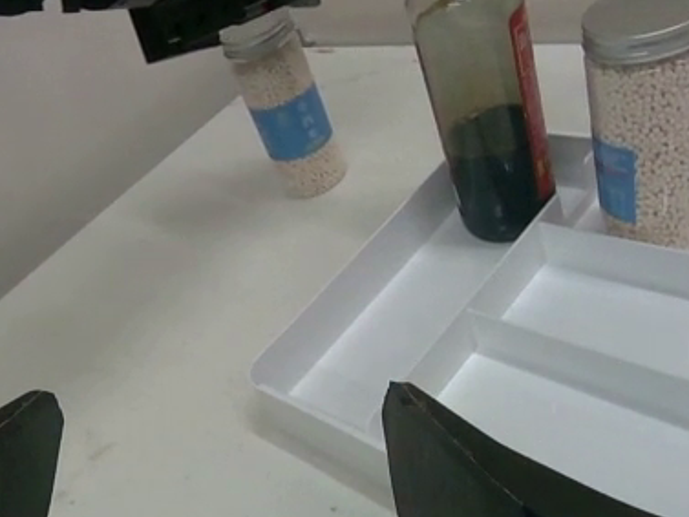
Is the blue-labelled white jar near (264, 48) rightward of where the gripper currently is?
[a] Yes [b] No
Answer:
a
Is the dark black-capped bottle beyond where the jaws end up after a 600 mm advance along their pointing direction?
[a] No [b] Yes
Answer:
a
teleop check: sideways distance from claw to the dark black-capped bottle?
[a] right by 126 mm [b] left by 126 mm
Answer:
a
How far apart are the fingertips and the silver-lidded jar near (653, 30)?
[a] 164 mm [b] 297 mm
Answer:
b
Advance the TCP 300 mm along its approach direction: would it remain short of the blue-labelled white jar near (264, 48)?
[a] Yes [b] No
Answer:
a
